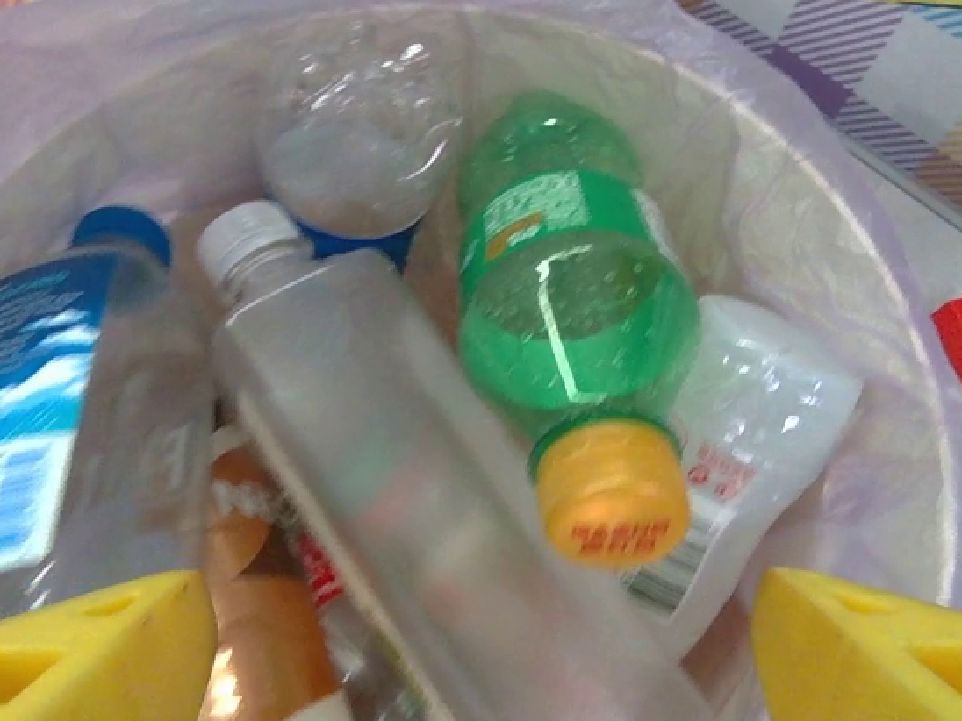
- the blue-labelled bottle at <13, 434> side relative to gripper (left/right): left
- the green bottle at <574, 302> left/right from fingers: 2.2 cm to the right
- Camera frame vertical offset sign from the tool axis for the green bottle at <574, 302>: up
- fingertip approach offset of the blue-labelled bottle at <13, 434>: 4.5 cm
